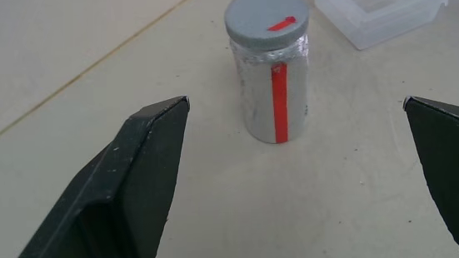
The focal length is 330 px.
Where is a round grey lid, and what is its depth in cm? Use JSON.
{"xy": [265, 18], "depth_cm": 18.4}
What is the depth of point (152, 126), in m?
0.074
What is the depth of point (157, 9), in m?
0.372
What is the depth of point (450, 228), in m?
0.080
